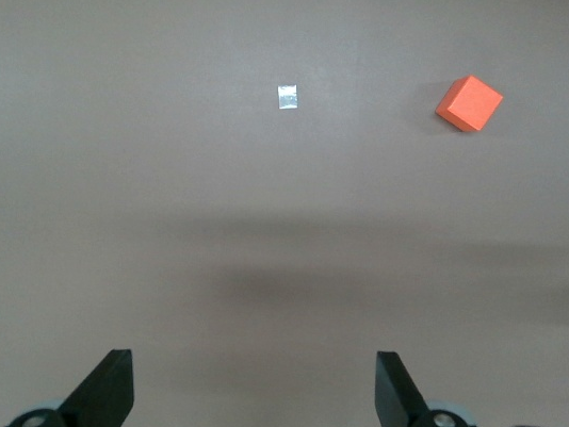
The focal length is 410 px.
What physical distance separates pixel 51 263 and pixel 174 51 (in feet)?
1.157

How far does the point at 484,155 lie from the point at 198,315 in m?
0.459

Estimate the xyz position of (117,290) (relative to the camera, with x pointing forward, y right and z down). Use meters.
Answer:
(0.604, -0.245, 0.112)

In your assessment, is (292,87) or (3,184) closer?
(292,87)

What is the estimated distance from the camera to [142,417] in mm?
641

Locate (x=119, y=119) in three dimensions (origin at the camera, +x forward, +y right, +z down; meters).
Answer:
(0.559, -0.225, -0.128)

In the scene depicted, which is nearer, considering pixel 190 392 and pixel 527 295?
pixel 527 295

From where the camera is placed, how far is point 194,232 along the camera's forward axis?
0.585 m

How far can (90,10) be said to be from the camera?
1.750 feet

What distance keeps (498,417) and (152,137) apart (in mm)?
650

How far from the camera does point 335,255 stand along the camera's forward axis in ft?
1.917

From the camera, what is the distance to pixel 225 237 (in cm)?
58.5

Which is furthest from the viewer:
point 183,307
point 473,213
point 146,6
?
point 183,307

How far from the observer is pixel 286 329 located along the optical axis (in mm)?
607

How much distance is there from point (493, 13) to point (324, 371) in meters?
0.541

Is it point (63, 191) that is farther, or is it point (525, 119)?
point (63, 191)

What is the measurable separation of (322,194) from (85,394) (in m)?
0.470

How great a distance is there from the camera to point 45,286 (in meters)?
0.607

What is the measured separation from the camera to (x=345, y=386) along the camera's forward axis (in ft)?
2.036

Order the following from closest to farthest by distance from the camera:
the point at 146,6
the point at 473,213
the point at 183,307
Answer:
the point at 146,6
the point at 473,213
the point at 183,307

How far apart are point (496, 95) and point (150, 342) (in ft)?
1.896

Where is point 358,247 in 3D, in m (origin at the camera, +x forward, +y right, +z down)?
(0.582, 0.104, 0.048)

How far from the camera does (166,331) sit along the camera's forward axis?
2.013 ft
